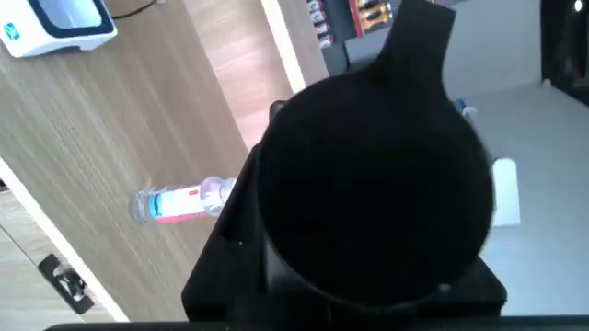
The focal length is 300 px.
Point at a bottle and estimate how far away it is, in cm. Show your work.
Location: (168, 203)
Endpoints: (181, 186), (187, 220)
Span in pixels = √((187 − 181)² + (220 − 186)²) = 35 px
Actual span ≈ 5.1 cm
Depth = focal length × actual span ÷ span in pixels = 300 × 5.1 ÷ 35 = 43.7 cm
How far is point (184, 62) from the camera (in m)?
0.626
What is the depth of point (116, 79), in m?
0.481
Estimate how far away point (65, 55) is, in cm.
41.6
